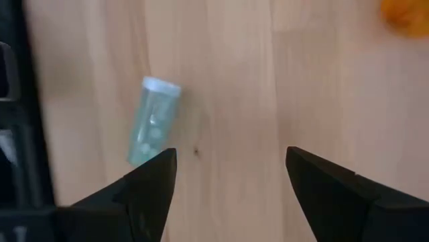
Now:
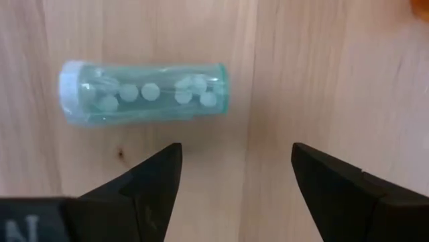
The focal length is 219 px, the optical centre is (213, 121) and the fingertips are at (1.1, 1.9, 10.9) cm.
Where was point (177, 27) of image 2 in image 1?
[226, 66]
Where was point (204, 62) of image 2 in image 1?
[244, 87]
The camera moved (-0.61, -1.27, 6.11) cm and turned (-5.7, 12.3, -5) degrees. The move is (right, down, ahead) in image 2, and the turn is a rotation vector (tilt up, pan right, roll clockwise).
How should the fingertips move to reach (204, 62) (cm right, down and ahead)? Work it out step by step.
Same point in image 1: (244, 87)
Lens distortion: small
Without the rotation = (244, 87) rotated by (5.7, -12.3, 5) degrees = (201, 65)
Shift in x = 201 - 204 = -3 px, too small to triangulate
Depth by eye: about 10.4 cm
Right of the camera = (x - centre x) * depth / focal length = (204 - 213) * 10.4 / 219 = -0.4 cm
Down from the camera = (y - centre y) * depth / focal length = (62 - 121) * 10.4 / 219 = -2.8 cm
From the fingertips = (right, down, depth) - fingertips = (-0.4, -2.8, 10.4) - (1.1, 1.9, 10.9) = (-1.5, -4.7, -0.5) cm
Is that point where the fingertips would close? no
